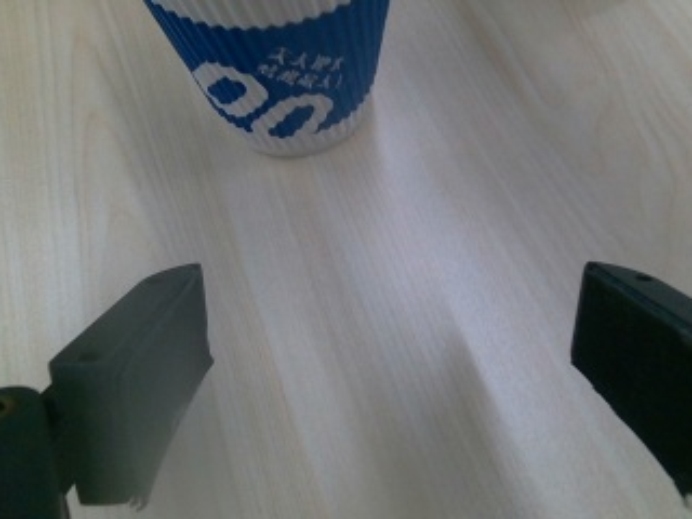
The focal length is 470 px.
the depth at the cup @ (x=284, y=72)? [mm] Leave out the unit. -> 120
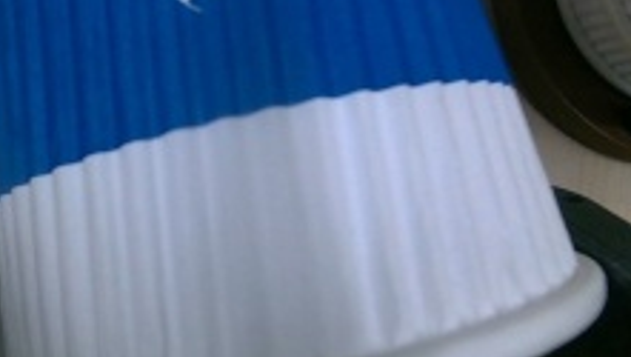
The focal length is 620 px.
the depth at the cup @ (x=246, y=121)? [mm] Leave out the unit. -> 48
